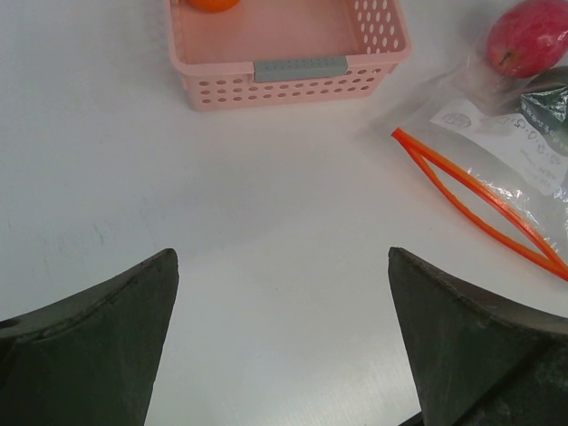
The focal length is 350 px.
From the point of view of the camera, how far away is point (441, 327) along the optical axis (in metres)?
0.098

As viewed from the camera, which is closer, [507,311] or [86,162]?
[507,311]

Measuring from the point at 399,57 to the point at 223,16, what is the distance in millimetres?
201

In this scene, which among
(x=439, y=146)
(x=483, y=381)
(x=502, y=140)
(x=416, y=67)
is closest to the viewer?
(x=483, y=381)

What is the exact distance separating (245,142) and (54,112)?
18.4 centimetres

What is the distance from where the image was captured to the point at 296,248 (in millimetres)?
335

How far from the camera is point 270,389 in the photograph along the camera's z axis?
302mm

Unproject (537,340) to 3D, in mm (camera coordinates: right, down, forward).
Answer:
(44, 22, 60)

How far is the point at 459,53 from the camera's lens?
16.48 inches

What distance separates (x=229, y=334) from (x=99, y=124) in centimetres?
23.4

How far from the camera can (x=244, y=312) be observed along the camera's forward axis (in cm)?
31.5

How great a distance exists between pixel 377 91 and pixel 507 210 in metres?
0.182

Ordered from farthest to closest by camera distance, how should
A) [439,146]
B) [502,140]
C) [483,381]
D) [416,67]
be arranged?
[416,67], [439,146], [502,140], [483,381]

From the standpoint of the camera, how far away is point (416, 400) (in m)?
0.316

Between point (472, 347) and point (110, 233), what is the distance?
0.308m

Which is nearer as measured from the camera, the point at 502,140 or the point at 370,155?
the point at 502,140

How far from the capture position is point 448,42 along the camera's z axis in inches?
16.56

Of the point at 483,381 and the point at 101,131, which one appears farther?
the point at 101,131

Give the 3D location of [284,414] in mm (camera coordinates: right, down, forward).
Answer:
(0, 172, 299)

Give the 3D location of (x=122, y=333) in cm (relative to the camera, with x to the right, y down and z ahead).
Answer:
(-4.5, 3.4, 9.9)

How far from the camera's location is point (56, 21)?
0.359 meters

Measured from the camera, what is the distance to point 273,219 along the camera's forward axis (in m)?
0.339

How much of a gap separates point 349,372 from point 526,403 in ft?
0.886
